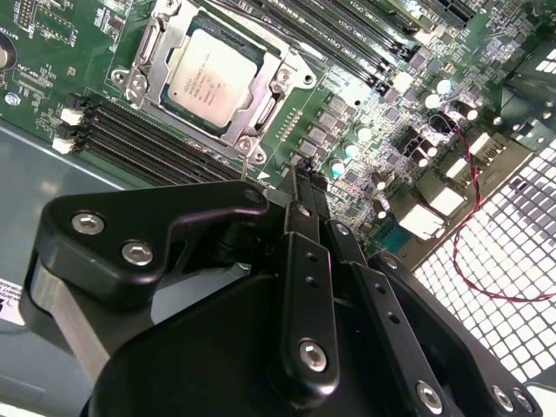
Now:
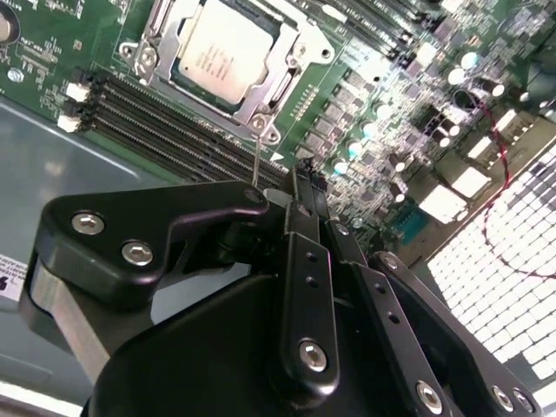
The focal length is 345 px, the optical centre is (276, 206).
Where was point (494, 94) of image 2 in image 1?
[469, 118]
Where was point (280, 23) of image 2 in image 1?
[263, 51]
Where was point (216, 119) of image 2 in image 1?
[205, 140]
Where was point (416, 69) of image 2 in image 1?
[394, 95]
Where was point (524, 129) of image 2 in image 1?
[498, 151]
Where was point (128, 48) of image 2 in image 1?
[119, 74]
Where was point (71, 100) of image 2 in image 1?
[65, 124]
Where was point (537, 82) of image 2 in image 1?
[511, 106]
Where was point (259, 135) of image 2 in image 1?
[245, 156]
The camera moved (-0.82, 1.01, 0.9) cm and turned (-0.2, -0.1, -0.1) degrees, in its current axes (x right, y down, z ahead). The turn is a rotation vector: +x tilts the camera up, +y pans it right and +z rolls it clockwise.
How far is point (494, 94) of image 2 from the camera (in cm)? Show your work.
Match in image 1: (469, 118)
Lens distortion: small
Corrected for the turn = (469, 118) rotated by (0.2, 0.1, 0.1) degrees = (470, 117)
Shift in x = 470 − 494 = -24 px
Pixels from centre = 470 − 276 = 194 px
Depth = (focal length × move right − pixels from centre × move ahead) / shift = (345 × (-0.82) − 194 × 0.9) / (-24) = (-282.9 − 174.6) / (-24) = -457.5 / (-24) = 19.1 cm
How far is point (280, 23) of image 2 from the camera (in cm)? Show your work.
Match in image 1: (263, 51)
Lens distortion: small
Corrected for the turn = (263, 51) rotated by (0.2, 0.1, 0.1) degrees = (264, 50)
Shift in y = 50 − 23 = 27 px
Pixels from centre = 50 − 206 = -156 px
Depth = (focal length × move down − pixels from centre × move ahead) / shift = (345 × 1.01 − (-156) × 0.9) / 27 = (348.45 − (-140.4)) / 27 = 488.85 / 27 = 18.1 cm
